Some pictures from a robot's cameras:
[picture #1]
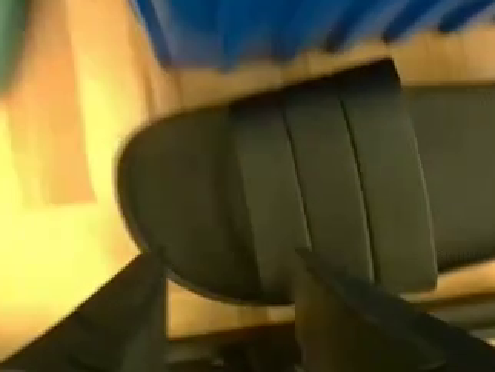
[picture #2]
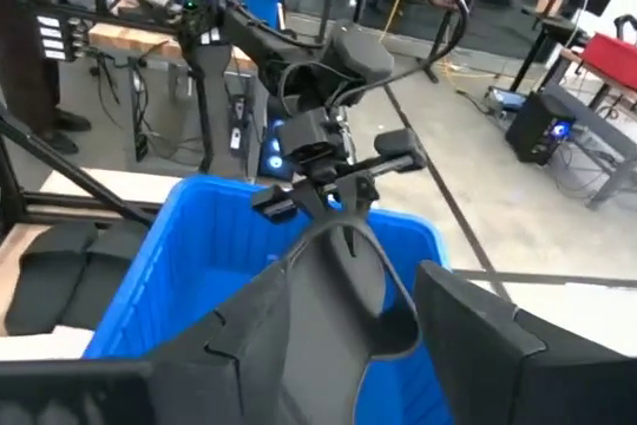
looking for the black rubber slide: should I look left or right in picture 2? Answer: left
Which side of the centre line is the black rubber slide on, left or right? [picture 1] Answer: right
